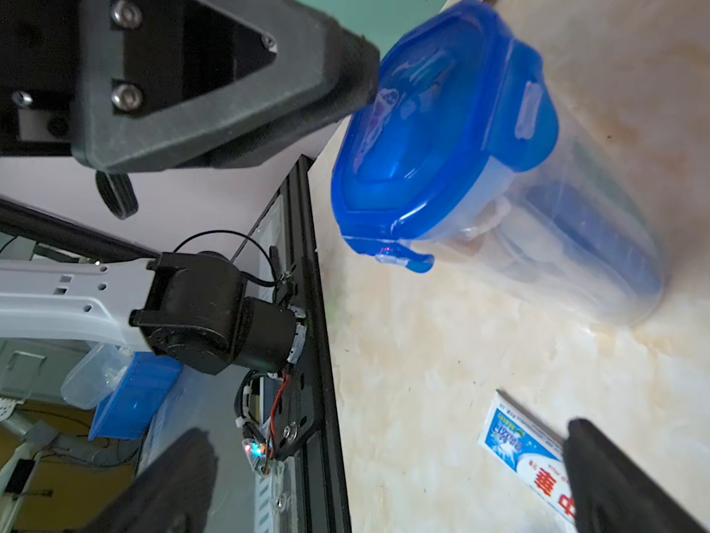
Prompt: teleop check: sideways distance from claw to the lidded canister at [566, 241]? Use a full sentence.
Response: Lining my fingers up with the lidded canister at [566, 241] takes a sideways move of 2.5 inches to the right.

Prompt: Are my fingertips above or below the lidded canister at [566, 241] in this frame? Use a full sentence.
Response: In the frame, the fingertips are below the lidded canister at [566, 241].

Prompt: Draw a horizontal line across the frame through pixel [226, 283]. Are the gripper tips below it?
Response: Yes.

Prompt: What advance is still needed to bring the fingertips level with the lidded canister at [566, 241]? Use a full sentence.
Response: Ignoring sideways offset, the lidded canister at [566, 241] is ahead of the fingertips along the tool axis by 2.7 inches.

